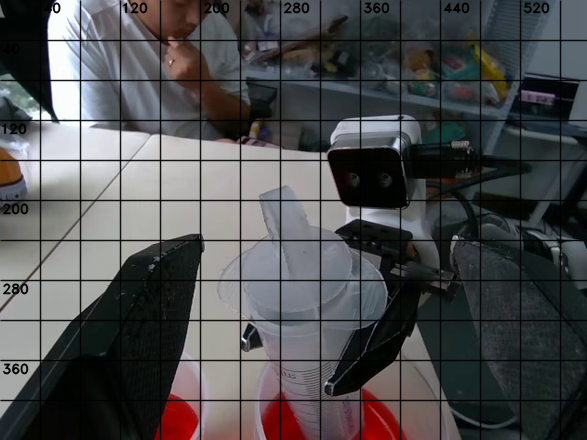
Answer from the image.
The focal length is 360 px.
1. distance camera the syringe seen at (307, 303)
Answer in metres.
0.120
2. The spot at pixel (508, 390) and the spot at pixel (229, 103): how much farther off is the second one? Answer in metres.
0.896
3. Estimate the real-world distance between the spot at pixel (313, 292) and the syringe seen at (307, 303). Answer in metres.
0.004
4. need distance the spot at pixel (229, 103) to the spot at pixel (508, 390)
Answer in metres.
0.985
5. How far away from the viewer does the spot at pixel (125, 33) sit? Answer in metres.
0.780
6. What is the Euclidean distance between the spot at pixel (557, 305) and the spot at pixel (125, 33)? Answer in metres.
0.924
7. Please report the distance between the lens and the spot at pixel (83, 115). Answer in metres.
0.820
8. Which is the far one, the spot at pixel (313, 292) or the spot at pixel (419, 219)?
spot at pixel (419, 219)
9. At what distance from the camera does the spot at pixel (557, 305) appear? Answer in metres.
0.063
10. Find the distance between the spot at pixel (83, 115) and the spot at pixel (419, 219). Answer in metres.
0.851
